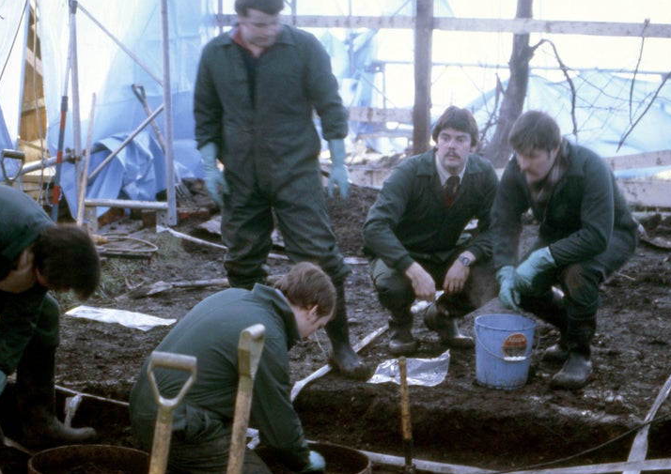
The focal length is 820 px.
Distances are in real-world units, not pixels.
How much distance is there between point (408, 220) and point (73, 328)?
89.0 inches

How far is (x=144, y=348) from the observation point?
4.81 m

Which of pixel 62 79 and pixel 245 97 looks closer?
pixel 245 97

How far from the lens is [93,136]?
803 cm

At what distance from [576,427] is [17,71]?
17.8 feet

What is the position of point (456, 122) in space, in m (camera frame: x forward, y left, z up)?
(4.33, -0.64, 0.61)

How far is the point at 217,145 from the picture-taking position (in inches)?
169

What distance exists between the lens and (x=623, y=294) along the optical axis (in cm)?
581

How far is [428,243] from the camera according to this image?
4.61 metres

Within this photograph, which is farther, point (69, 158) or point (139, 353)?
point (69, 158)

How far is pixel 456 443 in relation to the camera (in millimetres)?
3953

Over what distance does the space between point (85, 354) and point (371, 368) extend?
65.2 inches

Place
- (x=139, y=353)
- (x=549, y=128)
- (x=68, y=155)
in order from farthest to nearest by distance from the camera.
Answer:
(x=68, y=155)
(x=139, y=353)
(x=549, y=128)

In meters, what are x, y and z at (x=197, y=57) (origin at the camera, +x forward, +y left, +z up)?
(9.02, 1.52, 1.98)

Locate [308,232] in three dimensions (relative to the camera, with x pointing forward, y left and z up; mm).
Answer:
(4059, 133, 23)

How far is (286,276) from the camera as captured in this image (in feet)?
10.3

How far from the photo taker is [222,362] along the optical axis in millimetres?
2877

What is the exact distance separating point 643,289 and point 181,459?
13.3 ft

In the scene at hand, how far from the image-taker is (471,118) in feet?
14.5

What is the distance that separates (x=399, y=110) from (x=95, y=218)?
3.40 m

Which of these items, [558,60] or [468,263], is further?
[558,60]

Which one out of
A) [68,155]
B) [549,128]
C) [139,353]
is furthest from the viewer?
[68,155]

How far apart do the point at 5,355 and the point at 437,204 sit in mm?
2361
